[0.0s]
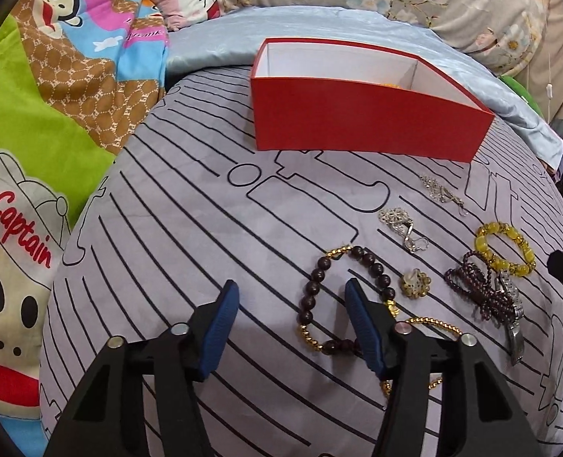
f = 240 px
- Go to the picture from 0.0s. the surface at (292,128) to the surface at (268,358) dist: 16.0 cm
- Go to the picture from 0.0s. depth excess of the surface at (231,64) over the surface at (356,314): 21.7 cm
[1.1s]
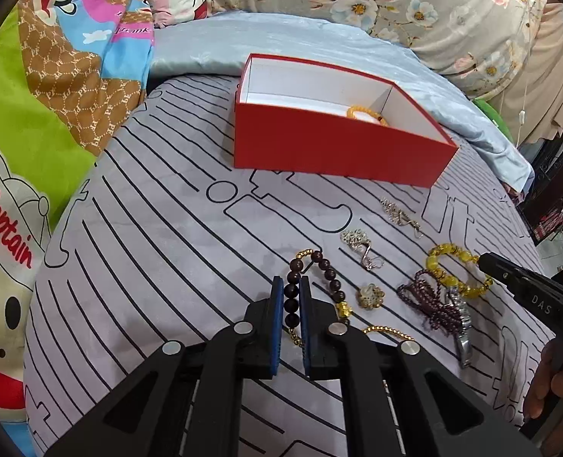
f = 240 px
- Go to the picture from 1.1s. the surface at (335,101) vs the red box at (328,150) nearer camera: the red box at (328,150)
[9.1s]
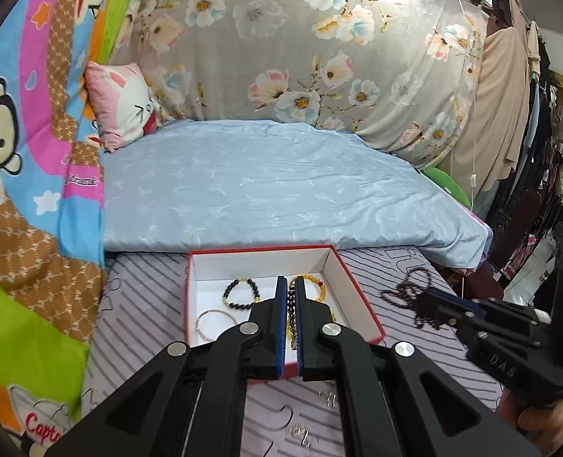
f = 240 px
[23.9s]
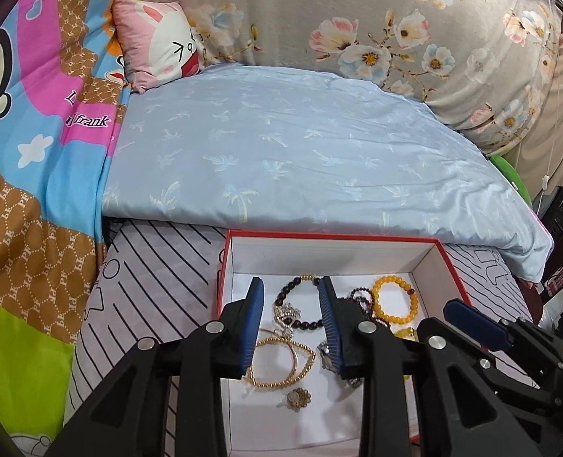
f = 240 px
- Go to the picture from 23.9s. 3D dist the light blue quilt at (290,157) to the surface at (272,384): 30.0 cm
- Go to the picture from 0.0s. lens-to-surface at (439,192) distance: 16.5 cm
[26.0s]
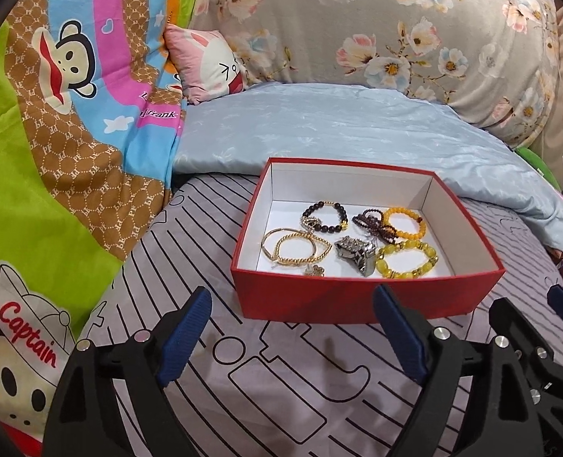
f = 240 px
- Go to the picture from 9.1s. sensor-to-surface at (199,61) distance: 77.1 cm
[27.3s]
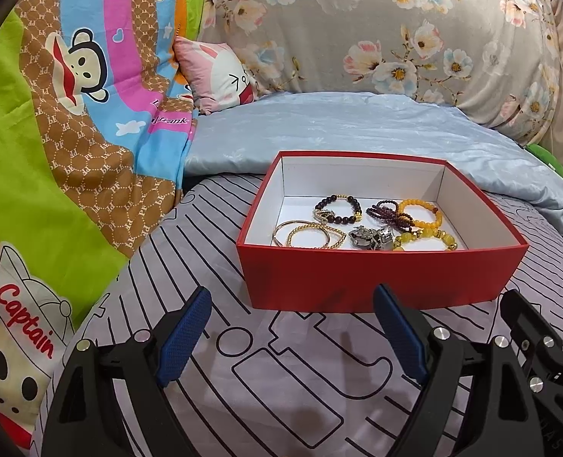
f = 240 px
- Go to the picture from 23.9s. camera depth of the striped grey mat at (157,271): 22.2 cm
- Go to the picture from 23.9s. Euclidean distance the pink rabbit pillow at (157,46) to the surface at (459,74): 120.4 cm
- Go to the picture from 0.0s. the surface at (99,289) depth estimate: 12.0 cm
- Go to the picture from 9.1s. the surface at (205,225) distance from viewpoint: 42.1 cm
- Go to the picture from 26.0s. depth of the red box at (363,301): 15.6 cm
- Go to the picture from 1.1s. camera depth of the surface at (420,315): 15.3 cm
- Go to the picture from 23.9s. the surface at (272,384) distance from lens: 16.5 cm
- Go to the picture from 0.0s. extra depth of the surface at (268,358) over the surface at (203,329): 2.9 cm
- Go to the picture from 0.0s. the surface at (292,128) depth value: 17.3 cm
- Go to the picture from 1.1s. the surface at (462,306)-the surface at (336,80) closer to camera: the surface at (462,306)
